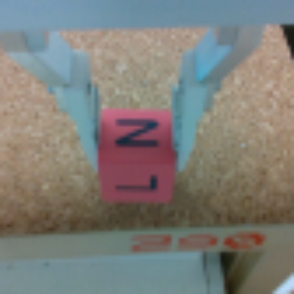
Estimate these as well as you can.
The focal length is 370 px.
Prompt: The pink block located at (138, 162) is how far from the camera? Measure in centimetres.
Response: 18.1 cm

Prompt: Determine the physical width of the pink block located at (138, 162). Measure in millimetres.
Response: 36 mm

